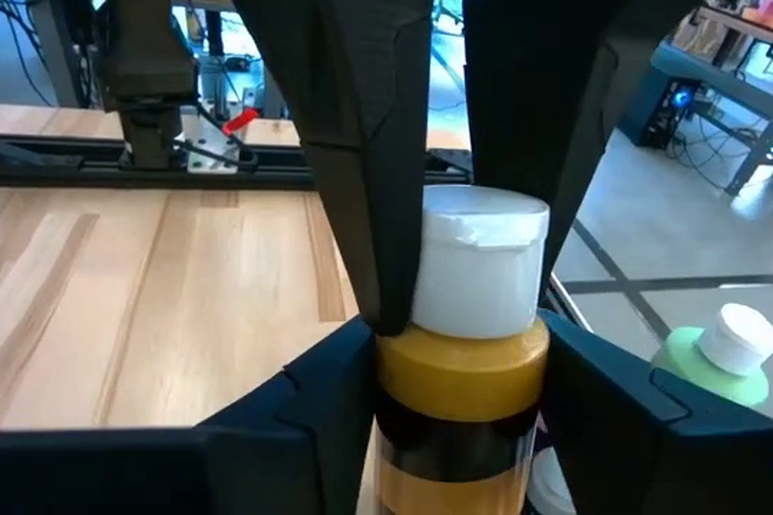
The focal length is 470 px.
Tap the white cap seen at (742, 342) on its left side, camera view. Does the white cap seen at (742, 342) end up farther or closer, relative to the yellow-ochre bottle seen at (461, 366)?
Farther.
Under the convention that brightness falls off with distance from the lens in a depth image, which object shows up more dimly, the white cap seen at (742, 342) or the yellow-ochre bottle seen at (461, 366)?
The white cap.
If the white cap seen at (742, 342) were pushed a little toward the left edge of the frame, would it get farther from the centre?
No.
